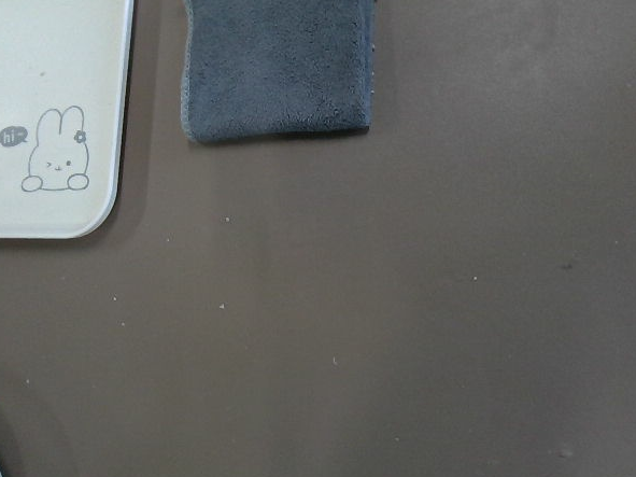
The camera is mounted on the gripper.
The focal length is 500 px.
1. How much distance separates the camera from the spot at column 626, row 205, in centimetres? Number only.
25.9
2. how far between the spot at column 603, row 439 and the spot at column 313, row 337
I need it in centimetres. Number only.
15.8
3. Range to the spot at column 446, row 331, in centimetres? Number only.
27.6
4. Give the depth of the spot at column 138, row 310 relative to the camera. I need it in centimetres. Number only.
33.2
